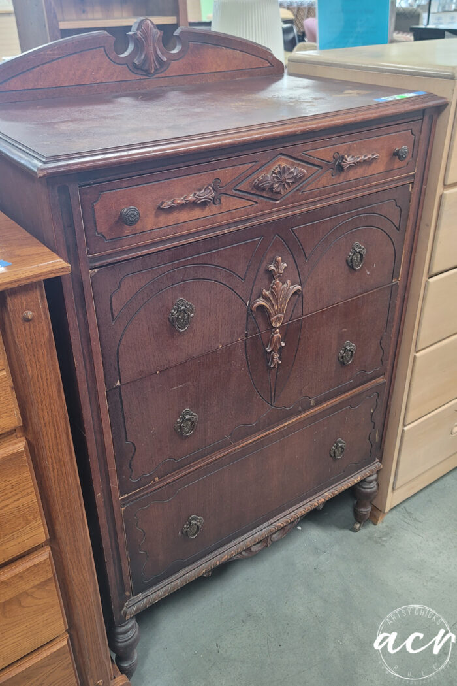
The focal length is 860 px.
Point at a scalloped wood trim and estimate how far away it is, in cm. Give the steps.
Position in the image: (241, 545)
Endpoints: (123, 613), (379, 464)
Size in the image = √((379 - 123)² + (613 - 464)²) = 296 px
Physical size ≈ 69.9 cm
Distance = focal length × physical size / size in the image = 860 × 69.9 / 296 = 203.1 cm
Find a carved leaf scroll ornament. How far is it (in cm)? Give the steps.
Position in the image: (275, 308)
Endpoints: (273, 368), (279, 257)
Size in the image = √((279 - 273)² + (368 - 257)²) = 111 px
Physical size ≈ 23.5 cm
Distance = focal length × physical size / size in the image = 860 × 23.5 / 111 = 182.1 cm
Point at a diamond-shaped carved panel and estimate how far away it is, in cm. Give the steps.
Position in the image: (278, 178)
Endpoints: (237, 190), (320, 166)
Size in the image = √((320 - 237)² + (190 - 166)²) = 86 px
Physical size ≈ 17.1 cm
Distance = focal length × physical size / size in the image = 860 × 17.1 / 86 = 171.0 cm
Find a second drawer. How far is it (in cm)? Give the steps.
Position in the image: (247, 377)
Endpoints: (115, 449), (392, 311)
Size in the image = √((392 - 115)² + (449 - 311)²) = 309 px
Physical size ≈ 67.0 cm
Distance = focal length × physical size / size in the image = 860 × 67.0 / 309 = 186.5 cm
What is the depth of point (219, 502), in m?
1.953
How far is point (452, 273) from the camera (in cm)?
211.0
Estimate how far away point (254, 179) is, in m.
1.665
